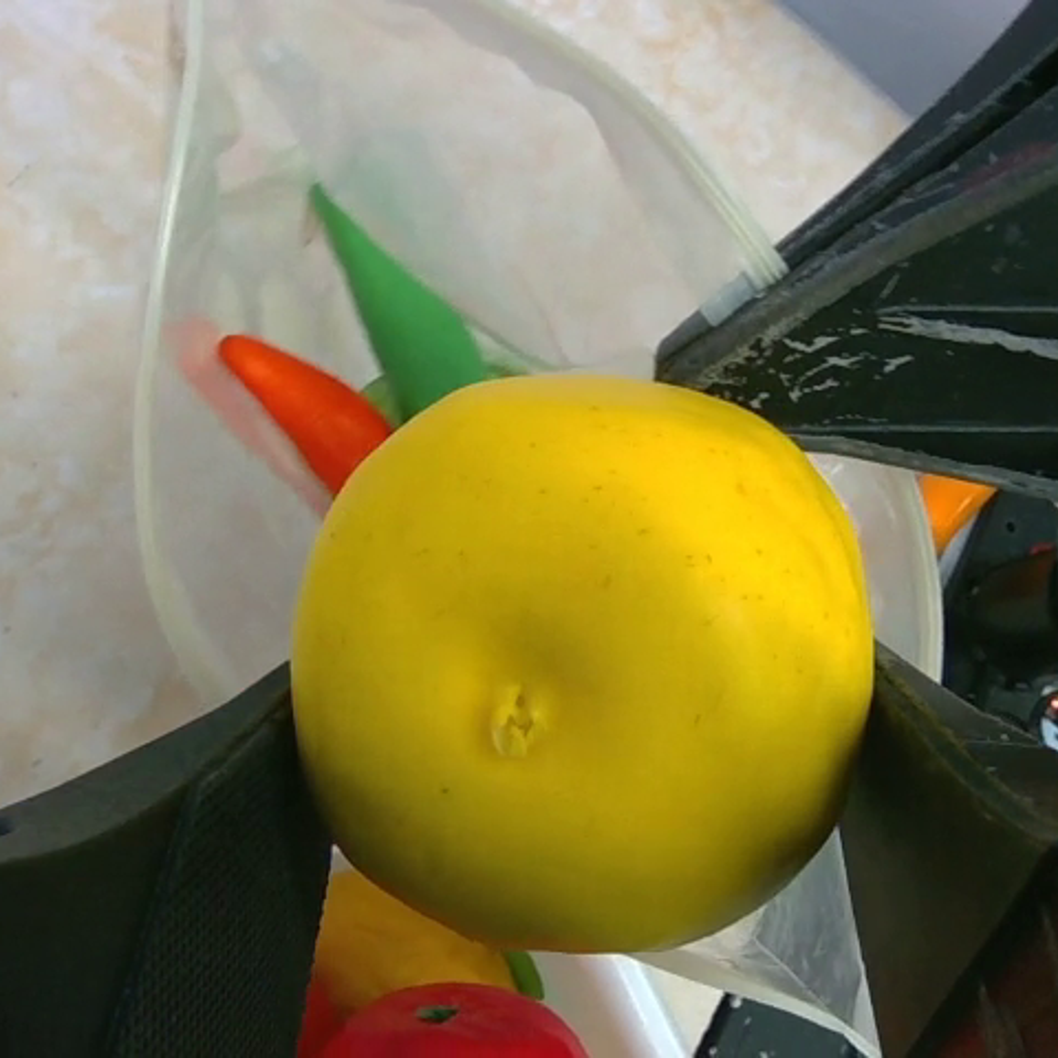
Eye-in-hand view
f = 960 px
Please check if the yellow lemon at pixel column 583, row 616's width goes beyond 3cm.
yes

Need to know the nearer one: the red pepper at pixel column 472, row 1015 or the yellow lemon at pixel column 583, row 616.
the yellow lemon

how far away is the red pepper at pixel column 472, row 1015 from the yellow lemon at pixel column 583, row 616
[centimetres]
17.0cm

